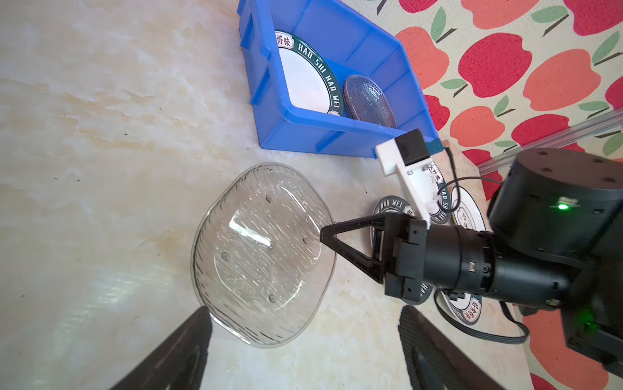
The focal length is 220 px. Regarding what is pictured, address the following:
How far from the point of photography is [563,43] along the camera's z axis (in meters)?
0.52

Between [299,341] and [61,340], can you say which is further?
[299,341]

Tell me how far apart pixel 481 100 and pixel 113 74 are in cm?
86.8

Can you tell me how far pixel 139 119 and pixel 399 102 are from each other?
48.0cm

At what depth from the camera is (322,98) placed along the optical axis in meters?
0.40

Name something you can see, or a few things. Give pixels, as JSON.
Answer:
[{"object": "glass plate", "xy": [263, 257]}, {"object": "blue bin", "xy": [303, 132]}]

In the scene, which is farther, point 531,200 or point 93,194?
point 93,194

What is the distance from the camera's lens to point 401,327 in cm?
9.4

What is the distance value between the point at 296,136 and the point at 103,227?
216 mm

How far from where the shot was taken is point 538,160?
6.26 inches

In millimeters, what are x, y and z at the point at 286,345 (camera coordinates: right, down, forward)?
(-23, 164, 247)

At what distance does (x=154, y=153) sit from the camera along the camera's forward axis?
0.765 ft

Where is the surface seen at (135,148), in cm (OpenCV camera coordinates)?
(-17.7, -4.1, 22.5)

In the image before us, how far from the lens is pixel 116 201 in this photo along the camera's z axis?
7.99 inches

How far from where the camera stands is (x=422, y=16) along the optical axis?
518 mm

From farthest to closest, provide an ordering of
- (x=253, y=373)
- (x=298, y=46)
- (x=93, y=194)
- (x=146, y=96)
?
1. (x=298, y=46)
2. (x=146, y=96)
3. (x=253, y=373)
4. (x=93, y=194)

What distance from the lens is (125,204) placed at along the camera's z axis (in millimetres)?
206

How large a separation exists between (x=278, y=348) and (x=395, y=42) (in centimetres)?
56.7
